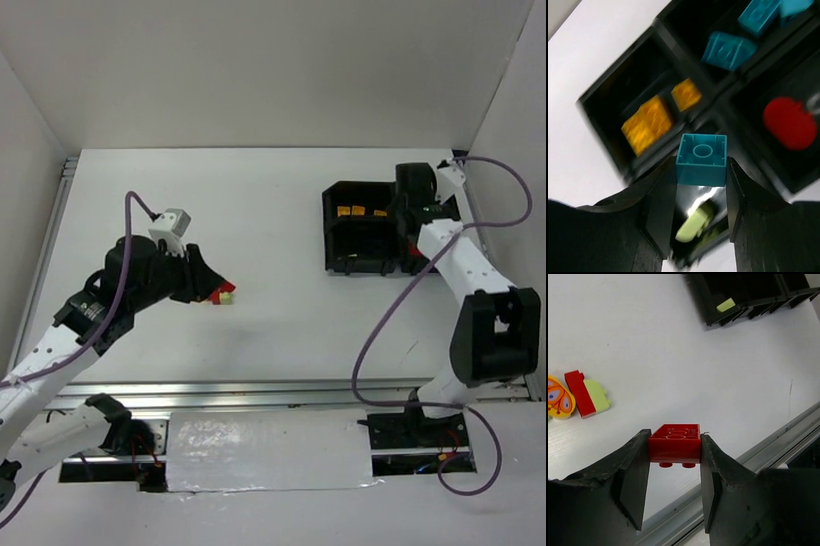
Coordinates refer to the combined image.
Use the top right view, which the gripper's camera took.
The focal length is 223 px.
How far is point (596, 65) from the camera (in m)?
0.371
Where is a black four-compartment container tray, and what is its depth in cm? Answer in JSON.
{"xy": [609, 99], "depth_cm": 30.1}
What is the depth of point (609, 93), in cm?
29.2
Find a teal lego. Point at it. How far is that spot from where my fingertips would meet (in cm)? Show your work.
Where the fingertips would meet: pixel (701, 163), depth ≈ 14.9 cm
Teal lego: pixel (703, 158), depth ≈ 13.7 cm
Forward = object depth - fingertip depth = 13.7 - 14.9 = -1.2 cm
Right of the fingertips ≈ 0.2 cm
Down from the fingertips ≈ -0.4 cm
Straight-line distance = √(forward² + right² + down²) = √((-1.2)² + 0.2² + (-0.4)²) = 1.3 cm
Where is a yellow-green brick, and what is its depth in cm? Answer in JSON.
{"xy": [694, 224], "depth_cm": 27.3}
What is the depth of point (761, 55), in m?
0.214
